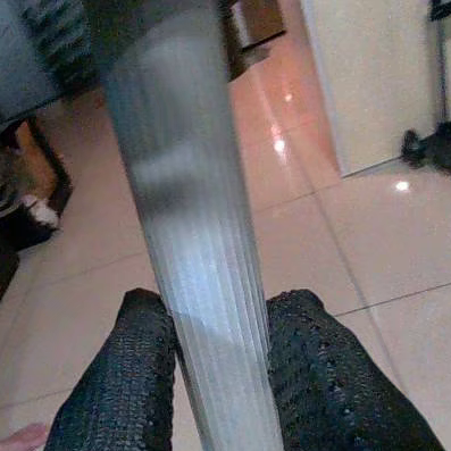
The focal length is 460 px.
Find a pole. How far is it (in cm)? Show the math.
Pixel: (192, 285)
Edges: (156, 283), (258, 267)
Span in the image = sqrt((258 - 156)^2 + (283 - 267)^2) = 103 px
Real span: about 2.0 cm
Depth = focal length * real span / span in the image = 460 * 2.0 / 103 = 8.9 cm
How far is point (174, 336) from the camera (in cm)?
8.9
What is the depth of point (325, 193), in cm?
122.2
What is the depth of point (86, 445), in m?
0.058
